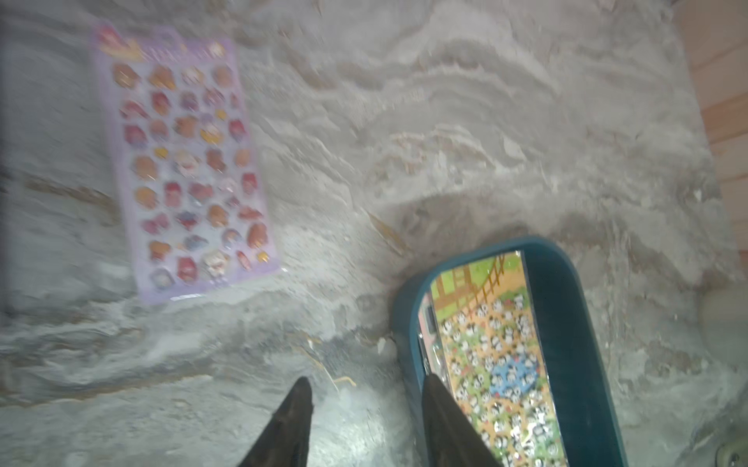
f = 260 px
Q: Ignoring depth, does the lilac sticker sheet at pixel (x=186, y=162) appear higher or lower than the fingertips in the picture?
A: Higher.
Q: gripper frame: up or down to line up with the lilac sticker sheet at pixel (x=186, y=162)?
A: Up.
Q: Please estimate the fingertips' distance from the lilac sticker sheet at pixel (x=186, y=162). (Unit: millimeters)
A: 207 millimeters.
